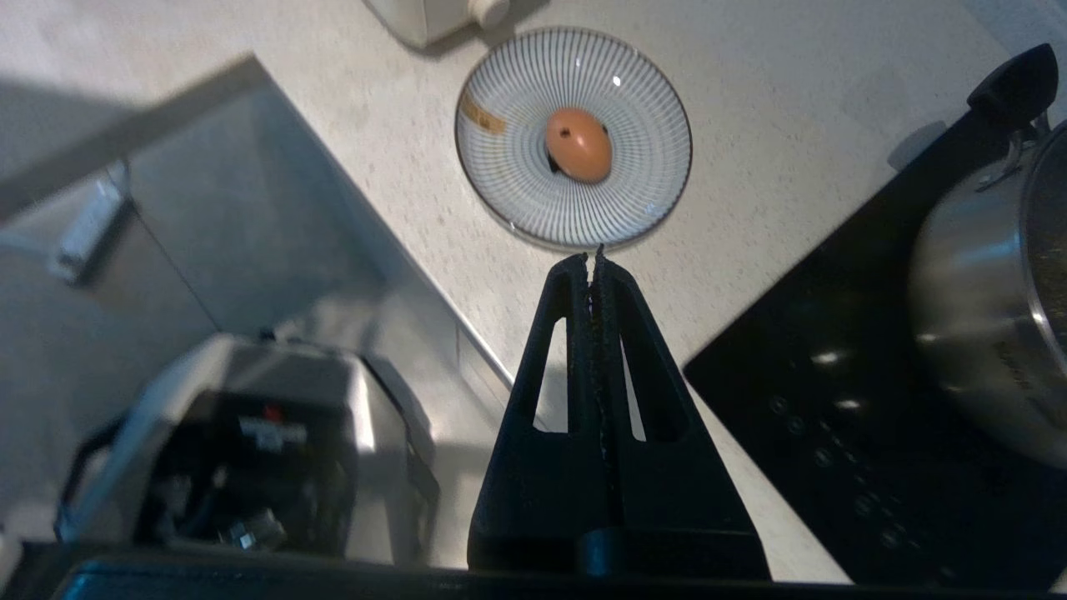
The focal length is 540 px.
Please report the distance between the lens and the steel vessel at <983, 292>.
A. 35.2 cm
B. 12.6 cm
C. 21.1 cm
A.
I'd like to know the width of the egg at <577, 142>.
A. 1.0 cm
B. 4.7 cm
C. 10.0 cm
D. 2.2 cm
B.
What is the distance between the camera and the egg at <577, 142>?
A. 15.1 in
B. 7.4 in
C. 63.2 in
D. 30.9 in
A.
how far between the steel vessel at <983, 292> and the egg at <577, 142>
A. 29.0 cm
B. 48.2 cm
A.
